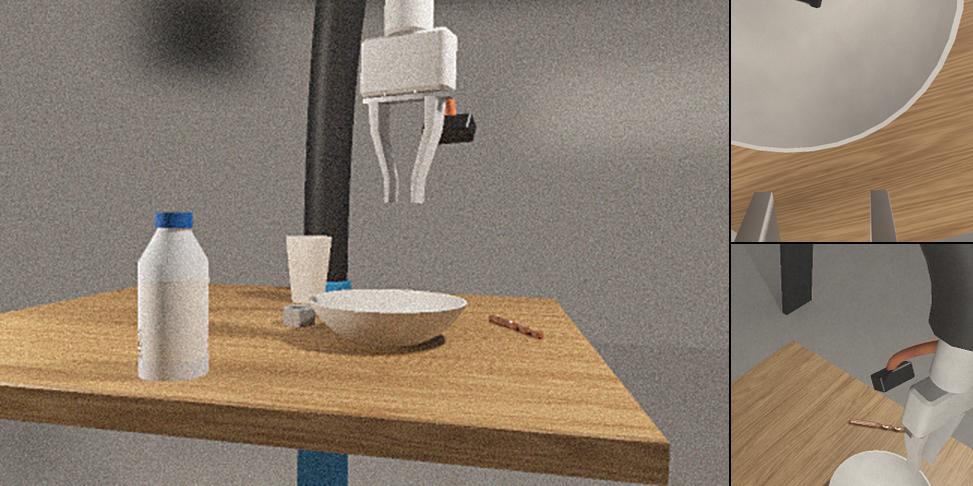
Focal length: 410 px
How far off is the spot at (x=965, y=19) from whoever took this picture?
A) 23.2 centimetres
B) 43.6 centimetres
C) 12.4 centimetres
A) 23.2 centimetres

am i right that the spot at (x=813, y=46) is further from camera than the spot at (x=823, y=217)
A) No
B) Yes
A) No

If you stretched a string from the spot at (x=810, y=113) straight to the spot at (x=821, y=235), how long would it be?
A) 14.3 centimetres
B) 3.8 centimetres
C) 5.9 centimetres
D) 9.2 centimetres
A) 14.3 centimetres

